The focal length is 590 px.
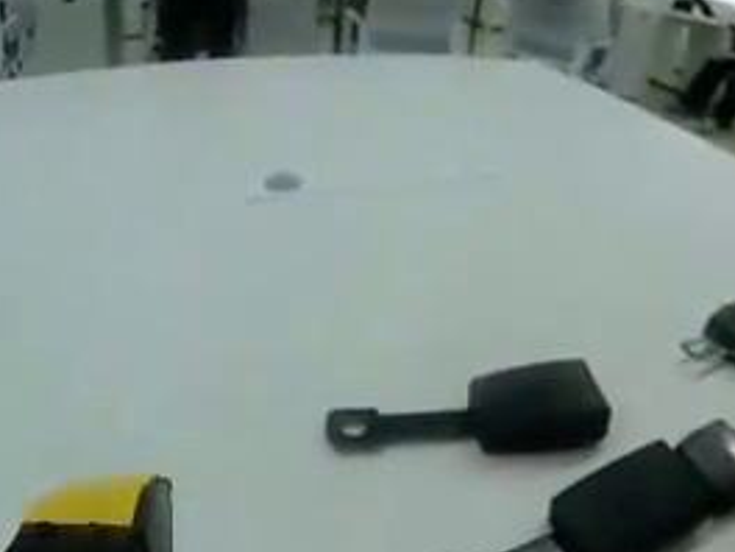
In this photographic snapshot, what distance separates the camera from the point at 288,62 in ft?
3.503

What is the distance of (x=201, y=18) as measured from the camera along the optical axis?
237.7 cm

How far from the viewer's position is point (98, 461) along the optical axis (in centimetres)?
29.1

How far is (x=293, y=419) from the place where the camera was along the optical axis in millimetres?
333

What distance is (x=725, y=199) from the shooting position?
2.175ft

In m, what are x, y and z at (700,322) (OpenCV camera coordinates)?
(0.268, 0.043, 0.426)

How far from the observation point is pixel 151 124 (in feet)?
2.378

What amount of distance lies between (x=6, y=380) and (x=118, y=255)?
0.524ft

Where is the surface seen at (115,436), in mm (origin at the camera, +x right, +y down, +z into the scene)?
(-146, 92, 307)

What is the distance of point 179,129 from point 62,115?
0.651ft

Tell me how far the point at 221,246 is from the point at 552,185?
38.3 centimetres

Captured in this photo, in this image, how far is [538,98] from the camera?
994 millimetres

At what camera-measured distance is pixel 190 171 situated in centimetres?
60.8

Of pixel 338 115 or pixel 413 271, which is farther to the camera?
pixel 338 115

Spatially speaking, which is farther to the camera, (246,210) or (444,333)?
(246,210)

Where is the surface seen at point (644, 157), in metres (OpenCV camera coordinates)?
(0.394, -0.167, 0.764)

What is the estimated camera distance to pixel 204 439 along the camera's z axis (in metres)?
0.314

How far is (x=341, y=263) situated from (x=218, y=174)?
210 millimetres

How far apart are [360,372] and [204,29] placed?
2.439 meters

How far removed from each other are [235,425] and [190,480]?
47 millimetres

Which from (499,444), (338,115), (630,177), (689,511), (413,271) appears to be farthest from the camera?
(338,115)

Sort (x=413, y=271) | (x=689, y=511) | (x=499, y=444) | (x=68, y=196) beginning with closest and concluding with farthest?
(x=689, y=511) → (x=499, y=444) → (x=413, y=271) → (x=68, y=196)

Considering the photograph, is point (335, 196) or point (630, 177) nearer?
point (335, 196)
